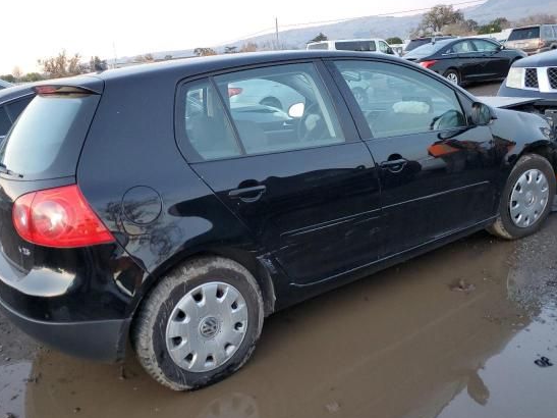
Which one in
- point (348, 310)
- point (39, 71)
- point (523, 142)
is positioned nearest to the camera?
point (348, 310)

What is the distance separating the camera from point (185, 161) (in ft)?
7.81

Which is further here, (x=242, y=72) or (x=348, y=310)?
(x=348, y=310)

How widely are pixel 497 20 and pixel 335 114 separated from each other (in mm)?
50151

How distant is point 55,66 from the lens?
73.2 ft

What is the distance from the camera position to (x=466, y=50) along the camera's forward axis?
14.7 meters

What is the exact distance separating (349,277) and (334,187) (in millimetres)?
590

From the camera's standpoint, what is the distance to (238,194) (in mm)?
2474

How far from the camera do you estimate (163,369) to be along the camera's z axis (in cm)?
238

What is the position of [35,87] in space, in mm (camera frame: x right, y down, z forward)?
(-1290, -644, 2667)

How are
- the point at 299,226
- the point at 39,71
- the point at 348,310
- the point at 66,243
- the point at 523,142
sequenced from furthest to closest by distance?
the point at 39,71 → the point at 523,142 → the point at 348,310 → the point at 299,226 → the point at 66,243

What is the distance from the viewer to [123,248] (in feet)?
7.21

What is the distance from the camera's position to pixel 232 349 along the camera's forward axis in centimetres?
259

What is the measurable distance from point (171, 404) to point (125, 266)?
77 centimetres

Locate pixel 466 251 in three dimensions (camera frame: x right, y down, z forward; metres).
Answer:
(1.49, 0.33, 3.99)

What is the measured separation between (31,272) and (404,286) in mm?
2352

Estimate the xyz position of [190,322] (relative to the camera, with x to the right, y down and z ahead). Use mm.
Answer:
(-422, 547, 2412)

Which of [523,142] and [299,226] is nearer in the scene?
[299,226]

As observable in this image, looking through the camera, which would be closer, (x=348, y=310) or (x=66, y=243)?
(x=66, y=243)

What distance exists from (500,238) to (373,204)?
1640 mm

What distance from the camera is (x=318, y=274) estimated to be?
287 cm

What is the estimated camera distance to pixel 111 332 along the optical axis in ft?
7.37

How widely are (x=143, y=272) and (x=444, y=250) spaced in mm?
2637
